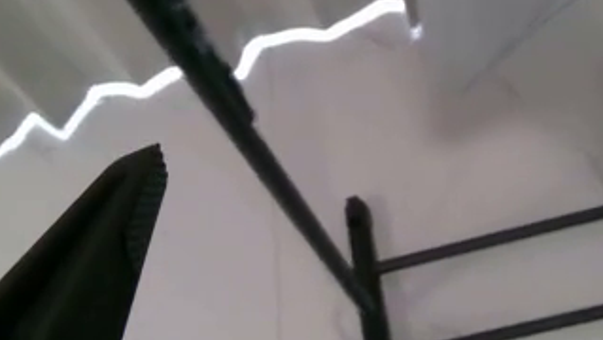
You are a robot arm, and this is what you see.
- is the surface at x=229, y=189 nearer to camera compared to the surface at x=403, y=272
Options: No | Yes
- No
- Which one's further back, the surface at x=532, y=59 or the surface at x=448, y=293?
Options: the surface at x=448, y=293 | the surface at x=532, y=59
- the surface at x=532, y=59
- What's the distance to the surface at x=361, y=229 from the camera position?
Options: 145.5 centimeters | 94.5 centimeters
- 94.5 centimeters
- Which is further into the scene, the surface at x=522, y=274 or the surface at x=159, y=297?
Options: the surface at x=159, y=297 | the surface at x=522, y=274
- the surface at x=159, y=297
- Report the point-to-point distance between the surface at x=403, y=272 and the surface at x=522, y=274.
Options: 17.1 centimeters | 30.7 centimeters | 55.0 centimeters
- 17.1 centimeters
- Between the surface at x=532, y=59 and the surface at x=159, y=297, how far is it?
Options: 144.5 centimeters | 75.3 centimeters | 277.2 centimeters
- 75.3 centimeters
